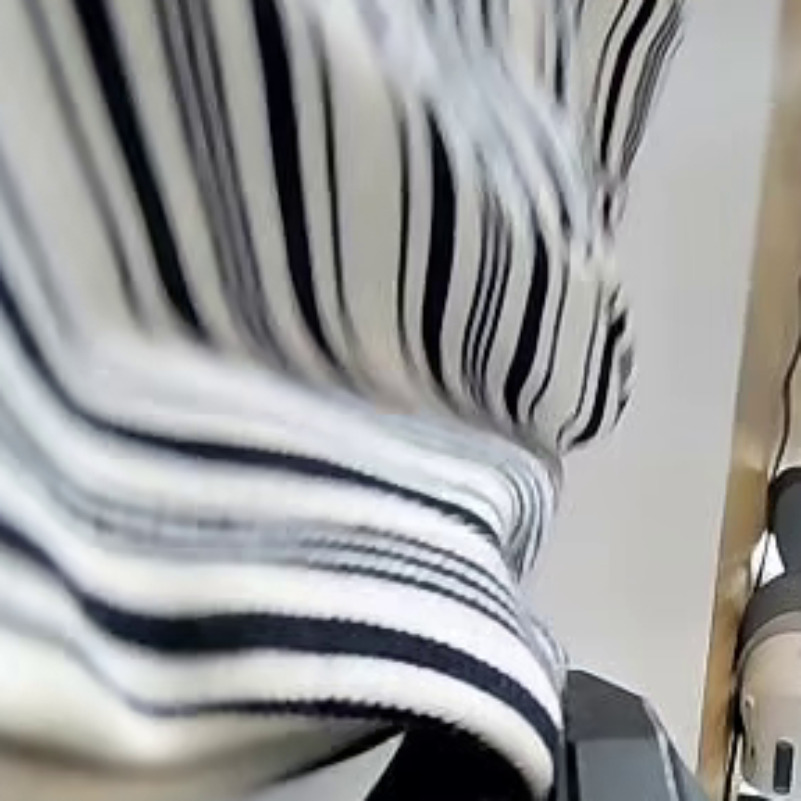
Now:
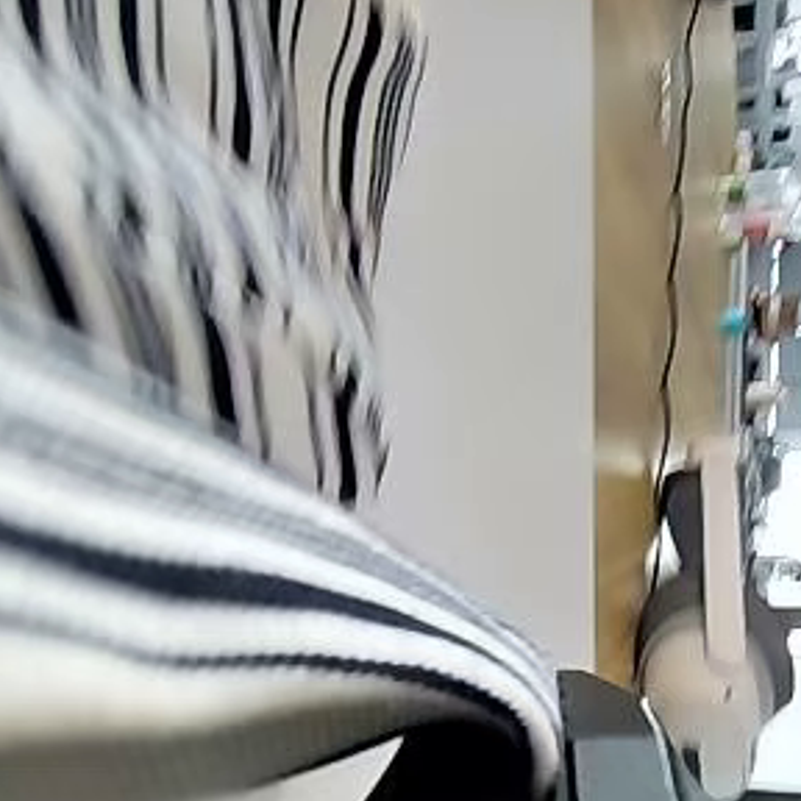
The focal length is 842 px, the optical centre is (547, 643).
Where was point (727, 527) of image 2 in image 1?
out of view
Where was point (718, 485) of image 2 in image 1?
out of view
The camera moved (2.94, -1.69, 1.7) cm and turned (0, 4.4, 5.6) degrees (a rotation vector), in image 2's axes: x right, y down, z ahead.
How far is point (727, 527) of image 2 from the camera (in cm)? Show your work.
In image 1: out of view, so can't triangulate
Depth by eye ≈ 59.6 cm
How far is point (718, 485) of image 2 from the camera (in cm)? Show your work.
In image 1: out of view, so can't triangulate
Depth by eye ≈ 61.7 cm
